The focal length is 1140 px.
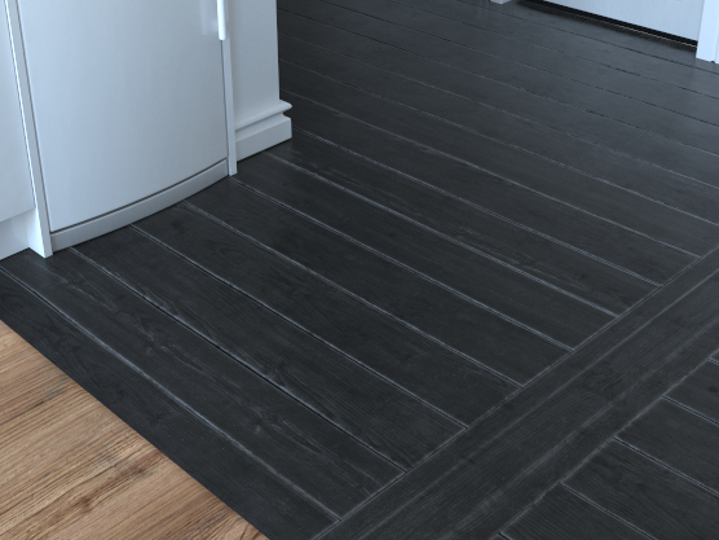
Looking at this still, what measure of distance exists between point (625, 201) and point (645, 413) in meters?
0.86

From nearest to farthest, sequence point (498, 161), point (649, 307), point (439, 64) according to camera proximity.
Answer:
point (649, 307) < point (498, 161) < point (439, 64)

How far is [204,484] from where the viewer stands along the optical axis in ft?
6.92

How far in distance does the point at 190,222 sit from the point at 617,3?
1.95 meters

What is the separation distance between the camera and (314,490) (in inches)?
82.9

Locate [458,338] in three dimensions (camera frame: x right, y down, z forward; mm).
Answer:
(210, 145, 2499)

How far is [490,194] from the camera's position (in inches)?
120

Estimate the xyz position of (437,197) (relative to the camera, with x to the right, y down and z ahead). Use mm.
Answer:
(205, -192, 3028)

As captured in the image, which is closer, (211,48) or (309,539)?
(309,539)

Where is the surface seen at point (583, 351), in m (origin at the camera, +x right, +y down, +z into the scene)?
(0.47, 0.17, 2.46)

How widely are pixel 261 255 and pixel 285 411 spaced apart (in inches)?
23.1

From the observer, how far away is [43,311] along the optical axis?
2.57 m

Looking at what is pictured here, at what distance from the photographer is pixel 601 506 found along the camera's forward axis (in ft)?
6.85

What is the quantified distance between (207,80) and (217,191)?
1.02ft

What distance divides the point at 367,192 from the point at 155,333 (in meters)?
0.80

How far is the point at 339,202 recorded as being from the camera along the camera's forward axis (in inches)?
118

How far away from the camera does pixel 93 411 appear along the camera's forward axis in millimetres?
1169

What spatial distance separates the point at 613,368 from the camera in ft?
7.91

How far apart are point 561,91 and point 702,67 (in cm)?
51

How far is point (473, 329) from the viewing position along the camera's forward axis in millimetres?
2528

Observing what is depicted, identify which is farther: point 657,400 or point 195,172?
point 195,172

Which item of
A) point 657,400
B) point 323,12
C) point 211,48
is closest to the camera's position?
point 657,400

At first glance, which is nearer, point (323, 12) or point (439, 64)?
point (439, 64)
